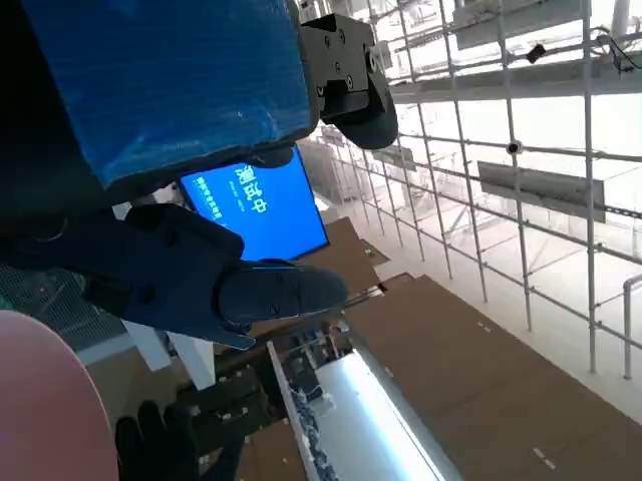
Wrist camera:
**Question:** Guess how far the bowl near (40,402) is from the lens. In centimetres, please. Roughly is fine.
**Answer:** Close to 31 centimeters.

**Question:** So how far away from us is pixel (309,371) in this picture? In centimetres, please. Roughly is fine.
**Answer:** The depth is 327 centimeters.

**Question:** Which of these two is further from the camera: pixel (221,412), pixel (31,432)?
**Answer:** Pixel (221,412) is further.

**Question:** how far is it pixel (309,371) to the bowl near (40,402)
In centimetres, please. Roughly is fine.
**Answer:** 311 centimeters or so.

